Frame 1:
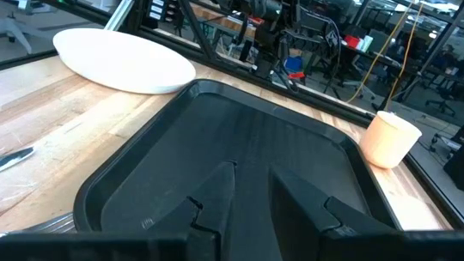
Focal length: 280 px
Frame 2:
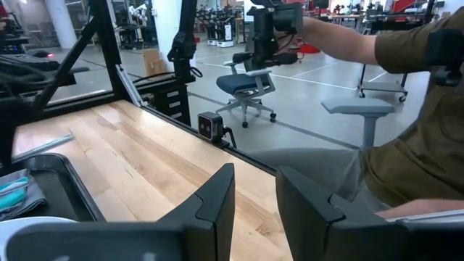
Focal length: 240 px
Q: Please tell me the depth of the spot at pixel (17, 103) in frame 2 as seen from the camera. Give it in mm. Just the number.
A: 278
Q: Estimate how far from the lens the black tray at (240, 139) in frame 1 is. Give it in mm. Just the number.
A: 447
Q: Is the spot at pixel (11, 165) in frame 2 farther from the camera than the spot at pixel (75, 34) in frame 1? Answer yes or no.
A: No.
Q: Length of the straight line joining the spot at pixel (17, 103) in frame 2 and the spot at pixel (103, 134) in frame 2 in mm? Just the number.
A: 225
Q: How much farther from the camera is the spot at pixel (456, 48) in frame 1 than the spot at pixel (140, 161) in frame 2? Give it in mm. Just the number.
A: 2793
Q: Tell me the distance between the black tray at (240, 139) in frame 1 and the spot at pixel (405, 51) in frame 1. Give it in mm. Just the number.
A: 3341
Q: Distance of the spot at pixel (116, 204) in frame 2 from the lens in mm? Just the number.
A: 315
